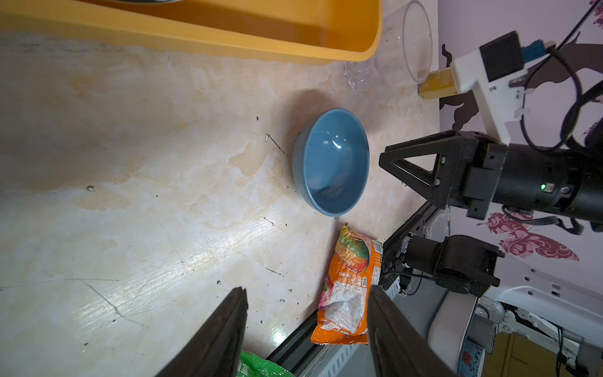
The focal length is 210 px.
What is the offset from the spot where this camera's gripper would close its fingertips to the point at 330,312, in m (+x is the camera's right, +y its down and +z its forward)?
(0.038, 0.118, 0.194)

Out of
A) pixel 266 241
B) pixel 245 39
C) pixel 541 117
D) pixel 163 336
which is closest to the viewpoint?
pixel 245 39

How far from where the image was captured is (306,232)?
0.913 feet

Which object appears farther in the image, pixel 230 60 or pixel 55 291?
pixel 230 60

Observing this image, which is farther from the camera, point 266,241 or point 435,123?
point 435,123

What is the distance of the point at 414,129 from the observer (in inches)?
18.28

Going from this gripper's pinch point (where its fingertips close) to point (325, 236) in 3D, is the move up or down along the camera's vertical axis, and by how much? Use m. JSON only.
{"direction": "down", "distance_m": 0.025}

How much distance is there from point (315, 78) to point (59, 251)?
0.893 feet

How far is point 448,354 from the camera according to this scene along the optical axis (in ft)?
1.81

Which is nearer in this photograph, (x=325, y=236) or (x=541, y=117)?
(x=325, y=236)

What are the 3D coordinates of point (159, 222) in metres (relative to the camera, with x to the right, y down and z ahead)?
(-0.117, 0.032, 0.171)

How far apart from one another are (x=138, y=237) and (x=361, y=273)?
0.27 m

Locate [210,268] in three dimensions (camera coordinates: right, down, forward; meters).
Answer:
(-0.089, 0.079, 0.201)

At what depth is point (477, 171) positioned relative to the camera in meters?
0.18

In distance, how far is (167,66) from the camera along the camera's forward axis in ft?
0.54

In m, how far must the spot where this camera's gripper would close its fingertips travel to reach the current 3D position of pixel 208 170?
0.14

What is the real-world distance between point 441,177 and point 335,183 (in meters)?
0.12

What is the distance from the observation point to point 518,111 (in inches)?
7.47

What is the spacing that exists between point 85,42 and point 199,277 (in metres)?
0.18

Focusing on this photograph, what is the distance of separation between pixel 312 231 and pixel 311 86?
0.18 metres

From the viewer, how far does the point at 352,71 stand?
0.31m

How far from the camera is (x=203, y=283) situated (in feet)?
0.65

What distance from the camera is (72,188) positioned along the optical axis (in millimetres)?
138

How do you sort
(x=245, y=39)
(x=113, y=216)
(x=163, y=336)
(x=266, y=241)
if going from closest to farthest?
1. (x=245, y=39)
2. (x=113, y=216)
3. (x=163, y=336)
4. (x=266, y=241)

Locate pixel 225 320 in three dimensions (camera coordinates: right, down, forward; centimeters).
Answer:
(-2.7, 4.5, 7.2)

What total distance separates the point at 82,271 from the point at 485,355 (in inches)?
35.39

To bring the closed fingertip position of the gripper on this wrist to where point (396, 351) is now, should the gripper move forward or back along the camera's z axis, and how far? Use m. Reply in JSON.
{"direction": "back", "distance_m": 0.027}
